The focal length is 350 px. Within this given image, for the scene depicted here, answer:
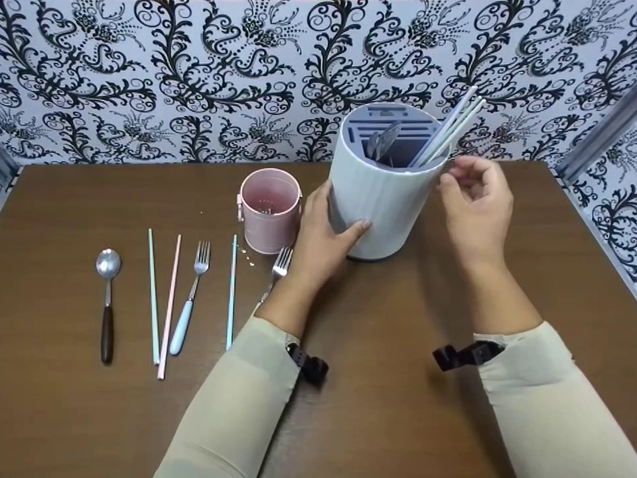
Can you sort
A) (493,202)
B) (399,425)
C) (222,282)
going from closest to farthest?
(493,202) < (399,425) < (222,282)

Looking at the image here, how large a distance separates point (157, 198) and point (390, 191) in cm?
44.5

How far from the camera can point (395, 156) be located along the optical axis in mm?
502

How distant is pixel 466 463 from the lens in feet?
1.488

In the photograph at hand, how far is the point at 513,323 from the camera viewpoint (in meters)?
0.409

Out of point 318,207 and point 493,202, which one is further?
point 318,207

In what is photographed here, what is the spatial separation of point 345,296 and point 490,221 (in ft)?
0.797

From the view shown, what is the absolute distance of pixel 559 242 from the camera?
694mm

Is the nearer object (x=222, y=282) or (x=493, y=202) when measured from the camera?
(x=493, y=202)

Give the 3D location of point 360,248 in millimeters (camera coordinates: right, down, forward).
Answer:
(65, 15, 571)

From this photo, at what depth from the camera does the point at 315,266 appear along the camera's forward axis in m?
0.464

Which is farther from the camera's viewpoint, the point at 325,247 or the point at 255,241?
the point at 255,241

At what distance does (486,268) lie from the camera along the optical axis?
419 millimetres

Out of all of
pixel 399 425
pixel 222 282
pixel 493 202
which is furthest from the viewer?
pixel 222 282

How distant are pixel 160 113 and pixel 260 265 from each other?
0.328 m

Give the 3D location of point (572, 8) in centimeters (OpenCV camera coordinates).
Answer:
(35.5, -32.7, 53.5)

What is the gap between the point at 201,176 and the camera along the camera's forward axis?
0.694m

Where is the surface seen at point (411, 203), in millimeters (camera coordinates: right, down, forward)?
(127, -50, 499)

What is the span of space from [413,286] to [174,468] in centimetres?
42.3

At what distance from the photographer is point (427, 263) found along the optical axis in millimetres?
620

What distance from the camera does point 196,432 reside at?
363 millimetres

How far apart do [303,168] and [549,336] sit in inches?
19.61

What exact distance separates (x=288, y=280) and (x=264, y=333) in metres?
0.078
